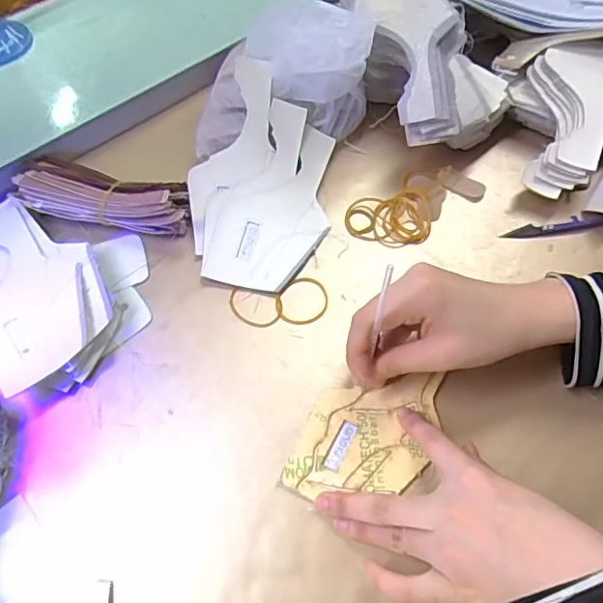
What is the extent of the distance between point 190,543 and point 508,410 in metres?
0.234

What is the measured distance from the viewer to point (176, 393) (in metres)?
0.393

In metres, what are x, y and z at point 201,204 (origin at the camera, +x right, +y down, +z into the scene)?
(-0.083, -0.081, 0.451)

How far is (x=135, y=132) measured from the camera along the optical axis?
509 mm

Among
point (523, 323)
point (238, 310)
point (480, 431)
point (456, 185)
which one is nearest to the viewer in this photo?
point (523, 323)

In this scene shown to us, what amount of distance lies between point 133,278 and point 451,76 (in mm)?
310

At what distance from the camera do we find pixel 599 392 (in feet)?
1.257

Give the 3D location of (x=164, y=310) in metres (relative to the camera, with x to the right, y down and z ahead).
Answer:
(-0.107, 0.007, 0.425)

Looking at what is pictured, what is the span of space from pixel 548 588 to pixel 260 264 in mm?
288

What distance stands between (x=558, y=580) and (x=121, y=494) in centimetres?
26.6

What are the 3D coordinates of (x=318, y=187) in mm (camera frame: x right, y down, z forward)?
(15, -99, 474)

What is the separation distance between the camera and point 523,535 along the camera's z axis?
27.1 cm

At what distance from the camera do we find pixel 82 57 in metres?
0.559

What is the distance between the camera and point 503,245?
0.445 meters

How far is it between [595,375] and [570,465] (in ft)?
0.206

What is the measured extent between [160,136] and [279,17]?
0.159 meters

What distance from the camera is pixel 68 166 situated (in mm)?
467

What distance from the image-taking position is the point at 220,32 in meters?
0.569

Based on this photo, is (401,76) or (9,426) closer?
(9,426)

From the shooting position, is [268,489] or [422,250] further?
[422,250]

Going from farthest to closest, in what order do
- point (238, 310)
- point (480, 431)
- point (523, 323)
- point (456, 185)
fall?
point (456, 185) > point (238, 310) > point (480, 431) > point (523, 323)

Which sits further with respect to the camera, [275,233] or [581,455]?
[275,233]

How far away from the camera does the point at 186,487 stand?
0.364 meters
